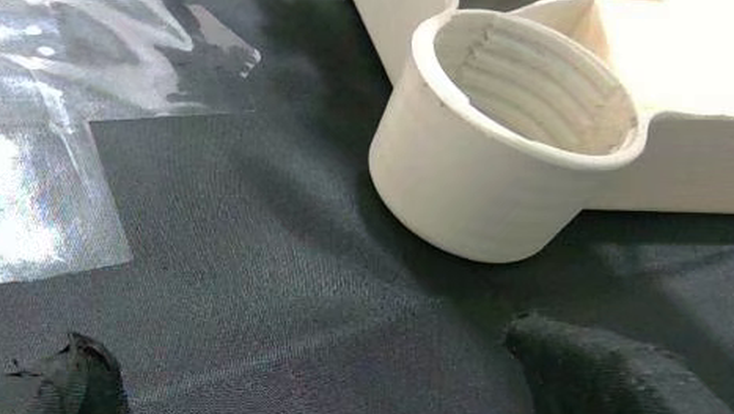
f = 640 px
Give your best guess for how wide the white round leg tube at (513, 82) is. 5.7 centimetres
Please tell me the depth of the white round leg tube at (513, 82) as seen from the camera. 18.9 centimetres
